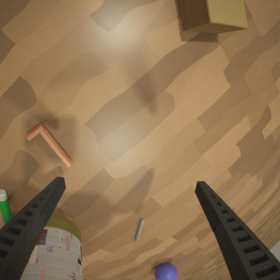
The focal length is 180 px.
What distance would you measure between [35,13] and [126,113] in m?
0.111

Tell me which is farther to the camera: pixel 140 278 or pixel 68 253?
pixel 140 278

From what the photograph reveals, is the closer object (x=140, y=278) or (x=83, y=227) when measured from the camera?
(x=83, y=227)

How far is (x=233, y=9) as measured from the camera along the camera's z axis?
0.305 ft

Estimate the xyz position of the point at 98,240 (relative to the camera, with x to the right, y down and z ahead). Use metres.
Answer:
(-0.050, 0.125, 0.193)

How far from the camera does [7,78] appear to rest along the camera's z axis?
0.349ft

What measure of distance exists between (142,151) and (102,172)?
0.041 metres

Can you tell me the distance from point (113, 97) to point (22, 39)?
88 mm

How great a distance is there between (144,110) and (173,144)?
45mm

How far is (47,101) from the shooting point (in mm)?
123

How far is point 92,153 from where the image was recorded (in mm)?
149

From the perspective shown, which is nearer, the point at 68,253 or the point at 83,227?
the point at 68,253

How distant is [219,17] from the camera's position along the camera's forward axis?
94mm

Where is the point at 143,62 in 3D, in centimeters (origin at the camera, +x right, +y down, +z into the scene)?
(0.4, -6.1, 13.2)

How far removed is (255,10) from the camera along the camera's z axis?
13.5 cm

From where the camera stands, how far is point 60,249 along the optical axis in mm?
131

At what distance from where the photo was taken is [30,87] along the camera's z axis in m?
0.115
